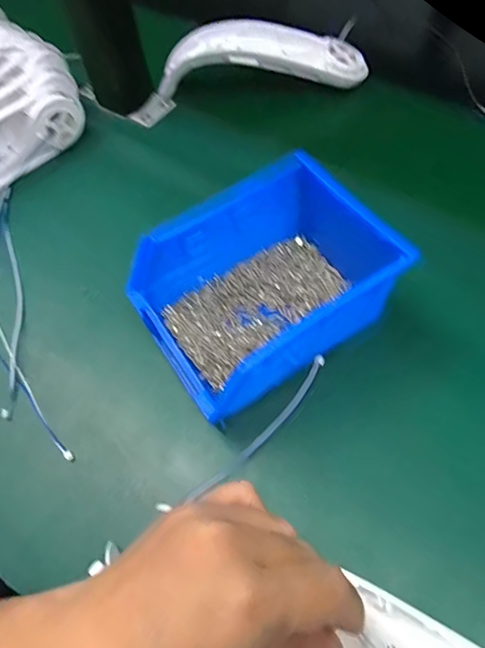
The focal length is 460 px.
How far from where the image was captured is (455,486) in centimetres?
26.1

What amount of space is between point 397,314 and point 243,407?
0.431ft

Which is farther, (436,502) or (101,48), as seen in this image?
(101,48)

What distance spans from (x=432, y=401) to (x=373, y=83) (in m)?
0.386

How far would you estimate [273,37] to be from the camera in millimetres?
435

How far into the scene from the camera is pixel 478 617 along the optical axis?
224mm

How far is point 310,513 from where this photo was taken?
259mm

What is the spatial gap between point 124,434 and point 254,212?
6.44 inches

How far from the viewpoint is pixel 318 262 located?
321 mm

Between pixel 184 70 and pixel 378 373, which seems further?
pixel 184 70

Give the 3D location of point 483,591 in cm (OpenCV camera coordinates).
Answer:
(12.0, 13.4, 23.0)

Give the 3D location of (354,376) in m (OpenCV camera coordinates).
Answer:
(0.072, 0.034, 0.295)

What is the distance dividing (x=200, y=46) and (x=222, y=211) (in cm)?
25.4

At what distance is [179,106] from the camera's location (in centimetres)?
44.8

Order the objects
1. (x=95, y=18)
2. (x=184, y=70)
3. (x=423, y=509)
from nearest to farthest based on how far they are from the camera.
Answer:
(x=423, y=509) < (x=95, y=18) < (x=184, y=70)

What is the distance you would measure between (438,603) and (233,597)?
14.5cm

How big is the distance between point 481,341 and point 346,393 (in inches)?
4.22

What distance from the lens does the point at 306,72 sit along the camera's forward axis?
420 millimetres

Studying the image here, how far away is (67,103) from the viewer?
1.317 ft

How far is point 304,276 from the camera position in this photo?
12.47 inches

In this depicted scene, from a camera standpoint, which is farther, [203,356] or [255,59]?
[255,59]

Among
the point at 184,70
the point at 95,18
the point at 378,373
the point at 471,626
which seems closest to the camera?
the point at 471,626

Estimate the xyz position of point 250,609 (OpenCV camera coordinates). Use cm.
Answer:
(0.2, 8.8, 14.2)
